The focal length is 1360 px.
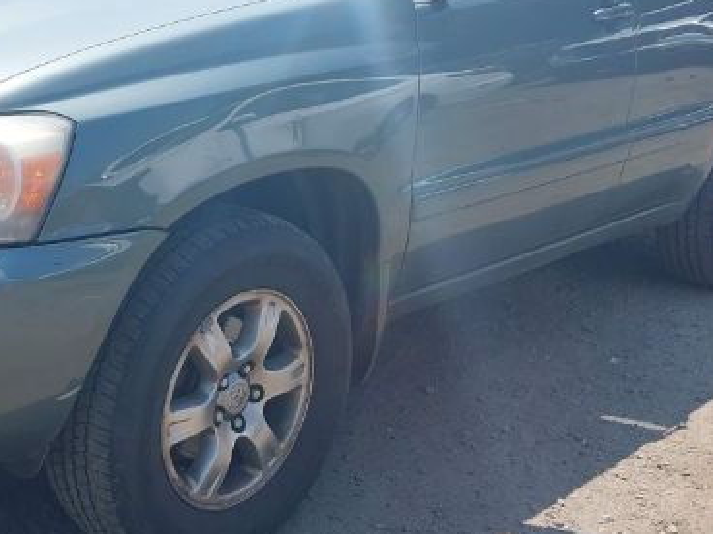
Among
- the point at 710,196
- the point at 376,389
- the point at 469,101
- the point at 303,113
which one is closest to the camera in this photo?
the point at 303,113

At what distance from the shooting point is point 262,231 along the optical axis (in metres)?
3.21

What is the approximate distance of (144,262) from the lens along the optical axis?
9.65ft

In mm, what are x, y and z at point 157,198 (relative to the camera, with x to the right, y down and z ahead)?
(-431, -148, 2941)

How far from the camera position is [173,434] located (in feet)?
10.3

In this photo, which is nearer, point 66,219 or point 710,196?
point 66,219

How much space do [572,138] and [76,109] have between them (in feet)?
6.76

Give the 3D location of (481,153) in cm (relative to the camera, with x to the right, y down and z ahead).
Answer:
(36, -33, 398)

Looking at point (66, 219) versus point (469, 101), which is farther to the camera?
point (469, 101)

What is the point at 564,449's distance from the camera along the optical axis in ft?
14.2

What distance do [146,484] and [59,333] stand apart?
1.56 ft

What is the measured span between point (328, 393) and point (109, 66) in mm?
1095

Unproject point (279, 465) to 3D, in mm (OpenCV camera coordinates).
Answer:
(-195, 494, 3474)

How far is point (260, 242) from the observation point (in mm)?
3183

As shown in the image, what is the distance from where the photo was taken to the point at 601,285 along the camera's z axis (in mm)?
5909

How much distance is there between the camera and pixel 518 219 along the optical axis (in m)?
4.28

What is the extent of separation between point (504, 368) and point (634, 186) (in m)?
0.79

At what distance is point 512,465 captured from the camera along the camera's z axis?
419 cm

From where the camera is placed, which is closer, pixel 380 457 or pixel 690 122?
pixel 380 457

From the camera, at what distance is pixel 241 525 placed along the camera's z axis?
11.1ft

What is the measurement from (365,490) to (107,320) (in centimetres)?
129

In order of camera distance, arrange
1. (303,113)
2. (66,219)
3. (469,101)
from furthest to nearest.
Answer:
(469,101)
(303,113)
(66,219)

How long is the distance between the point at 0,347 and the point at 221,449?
77 centimetres
